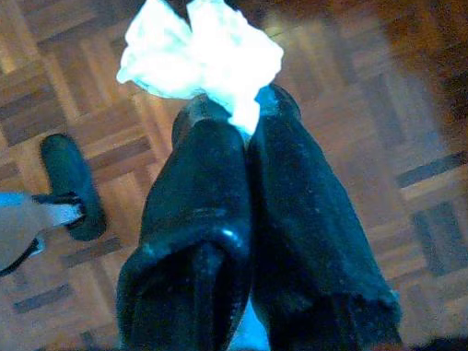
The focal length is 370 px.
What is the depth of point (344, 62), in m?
0.622
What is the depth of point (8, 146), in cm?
66.6
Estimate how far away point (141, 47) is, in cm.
8.0
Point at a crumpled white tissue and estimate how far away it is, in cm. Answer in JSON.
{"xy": [204, 59], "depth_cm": 7.7}
